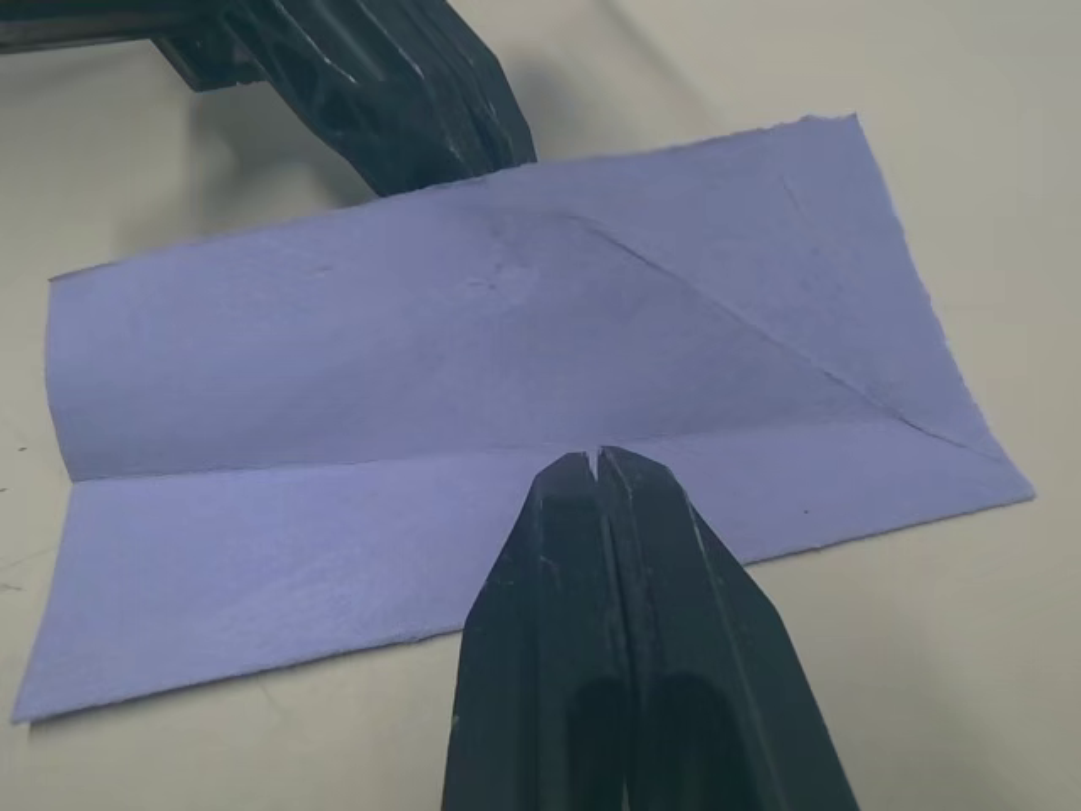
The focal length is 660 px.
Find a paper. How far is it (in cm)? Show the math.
Pixel: (309, 413)
Edge pixels: (73, 493), (926, 298)
Apparent size = sqrt((926 - 73)^2 + (493 - 298)^2) = 875 px
Actual size: about 14.8 cm
Depth = focal length * actual size / apparent size = 660 * 14.8 / 875 = 11.2 cm
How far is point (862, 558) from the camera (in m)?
0.10
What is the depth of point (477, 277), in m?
0.10
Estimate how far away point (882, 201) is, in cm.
12.2
